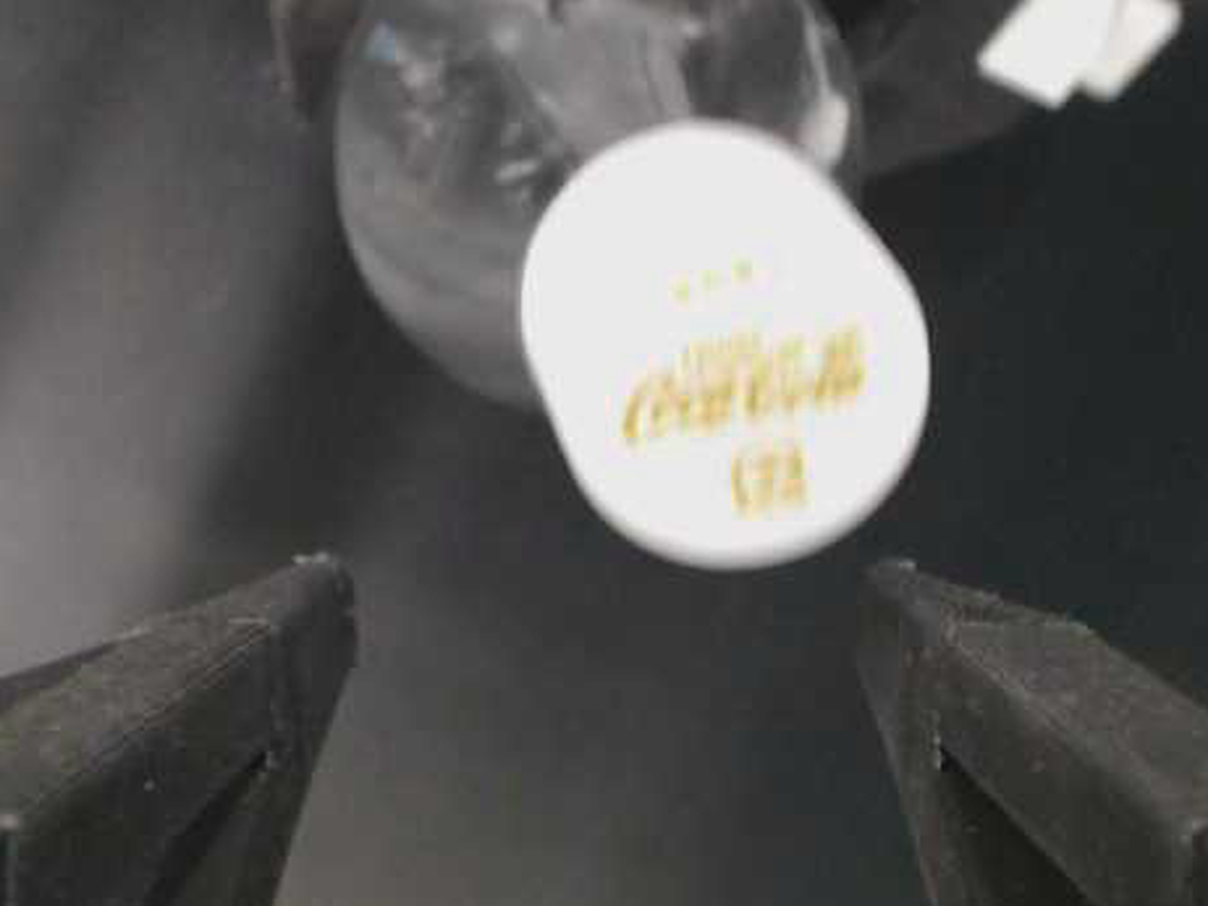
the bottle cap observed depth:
144 millimeters
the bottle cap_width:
33 millimeters
